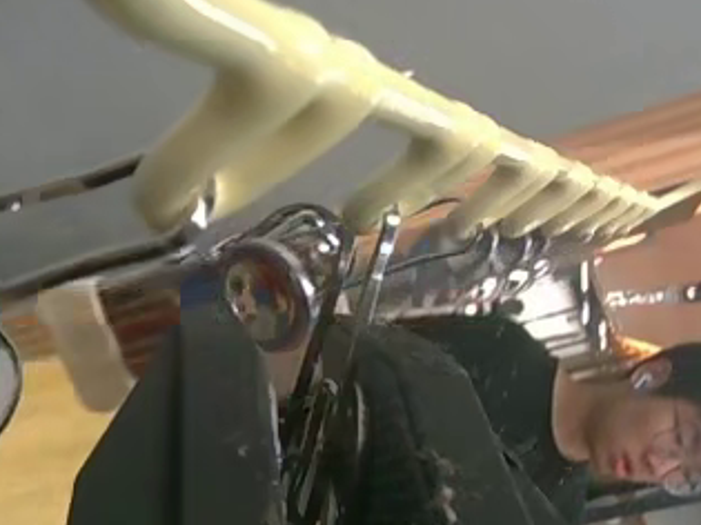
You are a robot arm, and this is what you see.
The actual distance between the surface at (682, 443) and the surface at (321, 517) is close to 105.1 cm.
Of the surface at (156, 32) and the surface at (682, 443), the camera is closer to the surface at (156, 32).
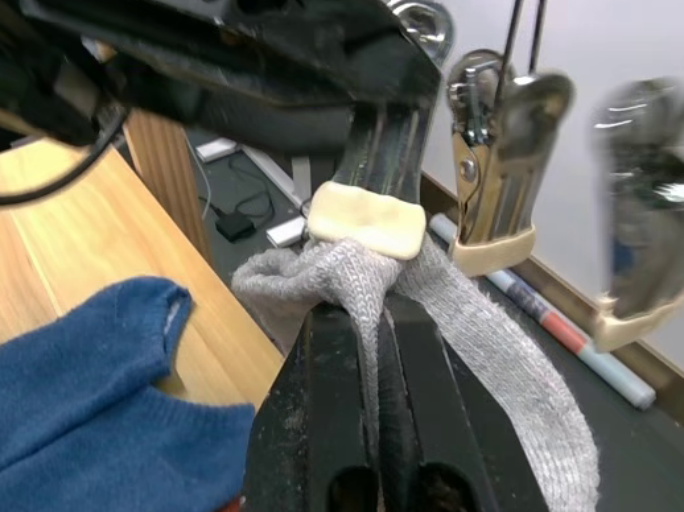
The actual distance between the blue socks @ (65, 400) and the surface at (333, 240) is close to 25.3 cm.
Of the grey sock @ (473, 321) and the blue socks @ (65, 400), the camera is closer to the grey sock.
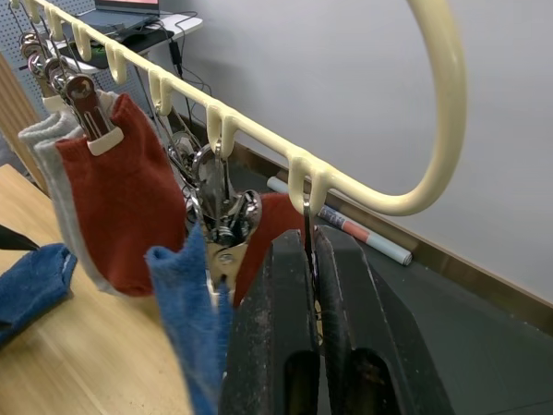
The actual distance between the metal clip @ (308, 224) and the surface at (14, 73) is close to 47.6 cm.
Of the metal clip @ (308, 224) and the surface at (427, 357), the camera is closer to the surface at (427, 357).
